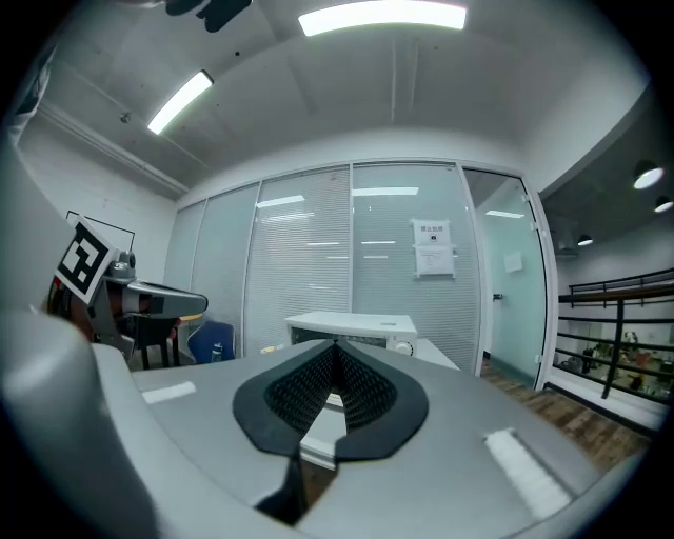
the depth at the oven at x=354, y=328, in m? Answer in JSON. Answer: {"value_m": 0.416}
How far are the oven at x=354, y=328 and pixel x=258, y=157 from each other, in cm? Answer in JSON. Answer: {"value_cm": 238.5}
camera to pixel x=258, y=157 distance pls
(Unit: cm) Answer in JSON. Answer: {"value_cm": 176.7}
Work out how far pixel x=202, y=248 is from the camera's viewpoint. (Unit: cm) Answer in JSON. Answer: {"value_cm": 173.3}
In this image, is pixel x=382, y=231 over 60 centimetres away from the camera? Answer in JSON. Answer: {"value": true}
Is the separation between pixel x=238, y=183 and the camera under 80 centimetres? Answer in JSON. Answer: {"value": false}
